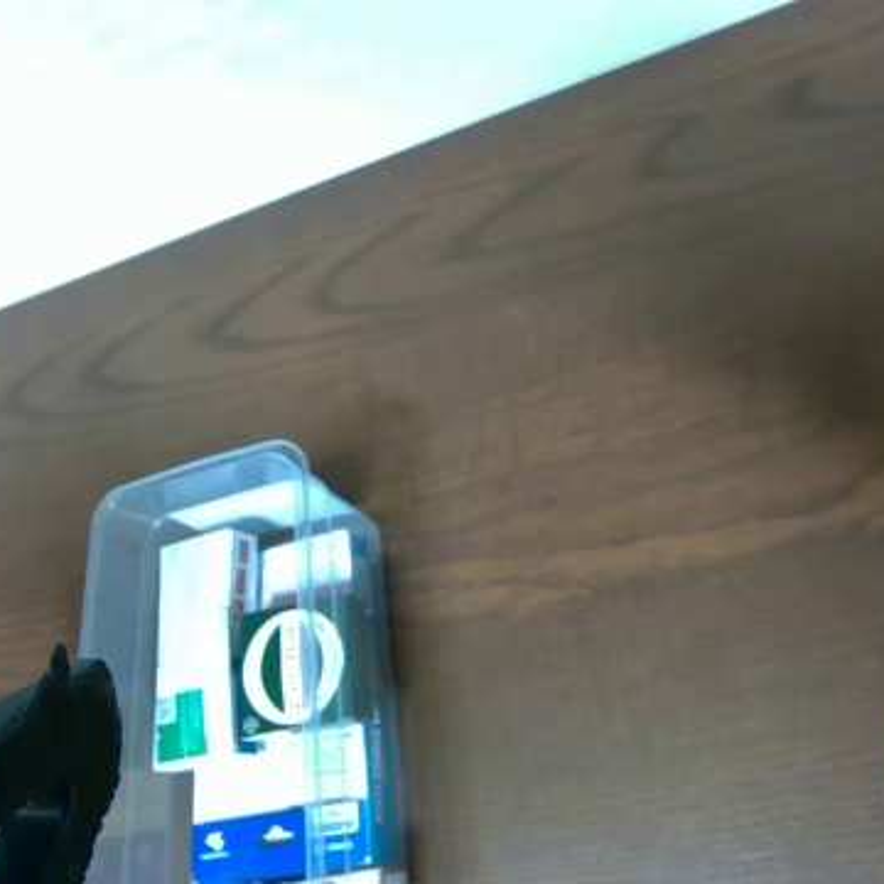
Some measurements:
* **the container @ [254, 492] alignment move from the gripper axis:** 0.144 m to the left, then 0.138 m down
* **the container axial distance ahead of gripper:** 0.314 m
